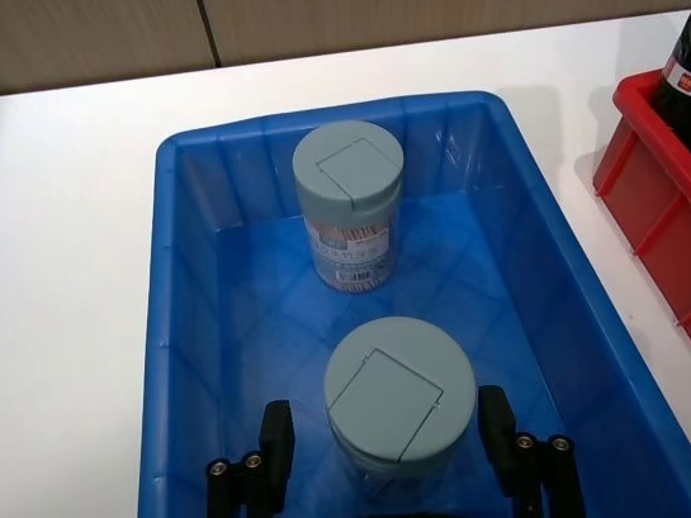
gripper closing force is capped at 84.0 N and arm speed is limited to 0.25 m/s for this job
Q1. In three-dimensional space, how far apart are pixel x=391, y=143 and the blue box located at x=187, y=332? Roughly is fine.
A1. 5 in.

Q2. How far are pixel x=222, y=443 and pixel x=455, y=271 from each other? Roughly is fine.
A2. 6 in.

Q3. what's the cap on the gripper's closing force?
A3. the closing force is capped at 84.0 N.

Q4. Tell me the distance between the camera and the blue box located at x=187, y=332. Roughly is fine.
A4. 8 in.

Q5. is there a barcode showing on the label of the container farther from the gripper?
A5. yes, there is

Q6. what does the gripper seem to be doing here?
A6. it looks like it's reaching in to grab one of the containers, or maybe setting it down.

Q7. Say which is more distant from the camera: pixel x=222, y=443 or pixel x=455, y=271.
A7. Pixel x=455, y=271.

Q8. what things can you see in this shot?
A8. two lidded containers, a blue bin, part of a red bin with a dark item in it, black gripper fingers, a white tabletop

